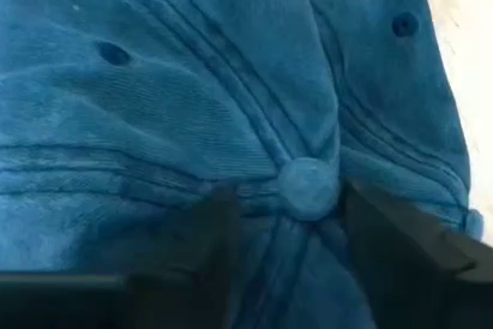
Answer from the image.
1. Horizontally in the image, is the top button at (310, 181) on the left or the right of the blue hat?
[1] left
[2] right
[2] right
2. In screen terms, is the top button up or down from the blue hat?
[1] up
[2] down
[2] down
